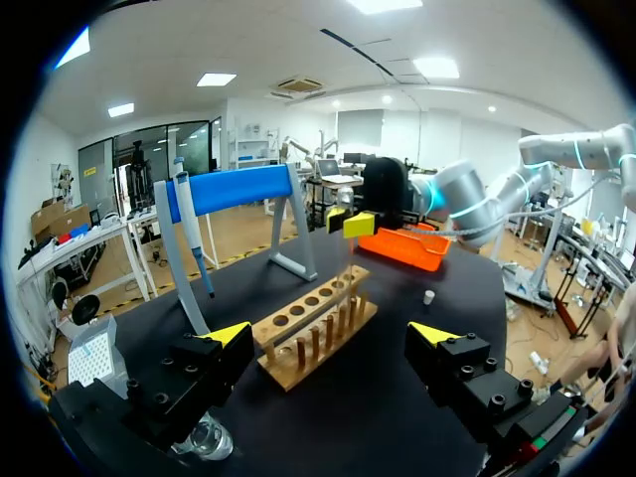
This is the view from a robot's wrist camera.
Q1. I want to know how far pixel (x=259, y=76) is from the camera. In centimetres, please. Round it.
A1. 261 centimetres.

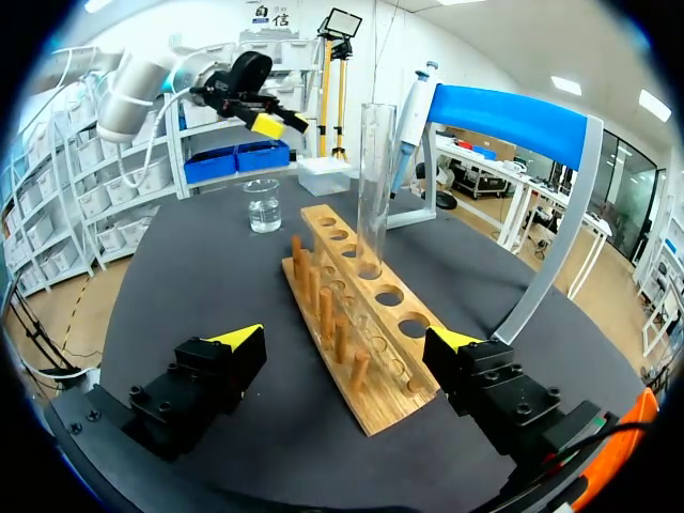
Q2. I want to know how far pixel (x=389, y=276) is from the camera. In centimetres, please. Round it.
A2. 17 centimetres.

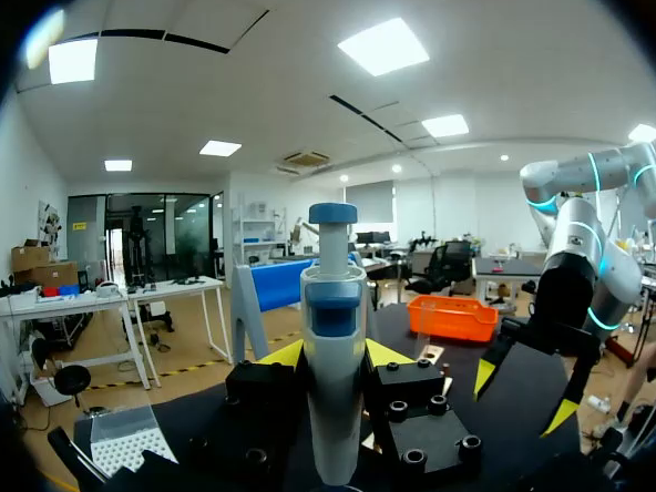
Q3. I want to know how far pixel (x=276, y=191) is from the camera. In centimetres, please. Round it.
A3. 553 centimetres.

